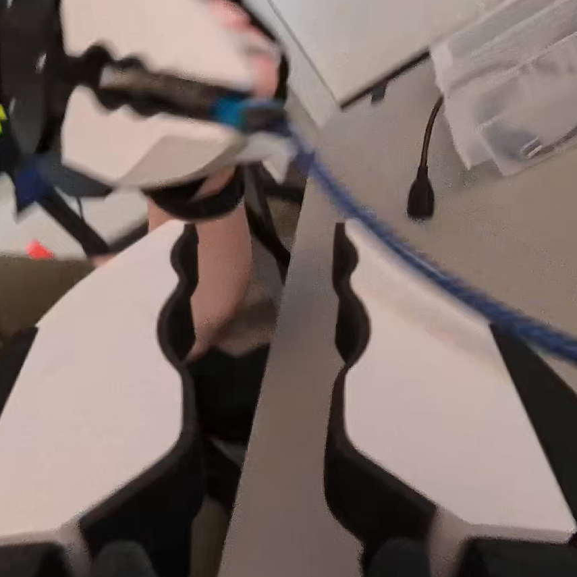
The camera is separated from pixel (574,221) by 13.0 inches.
Of pixel (403,260) and pixel (331,191), nearest the camera position is pixel (403,260).
The z-distance from the camera to pixel (30,93) is 7.9 inches.
The distance from the camera to pixel (9,245) comes out to 119.1 inches.
The nearer to the camera, of pixel (360,17) and pixel (561,507), is pixel (561,507).
